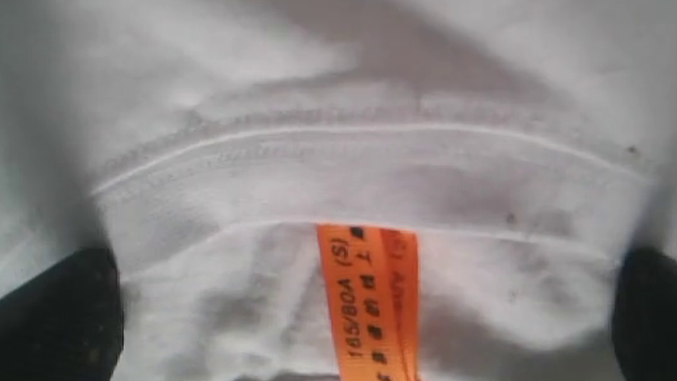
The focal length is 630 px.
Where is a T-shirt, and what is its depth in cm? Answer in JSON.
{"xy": [499, 50], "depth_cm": 9.8}
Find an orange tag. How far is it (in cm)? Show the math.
Pixel: (367, 261)
Opposite edges: (331, 313), (417, 307)
Size in pixels = sqrt((417 - 331)^2 + (313 - 307)^2) = 86 px
Actual size: about 1.5 cm
Depth = focal length * actual size / size in pixels = 630 * 1.5 / 86 = 11.0 cm
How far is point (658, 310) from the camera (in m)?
0.11
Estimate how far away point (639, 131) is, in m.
0.10
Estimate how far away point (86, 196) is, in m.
0.11
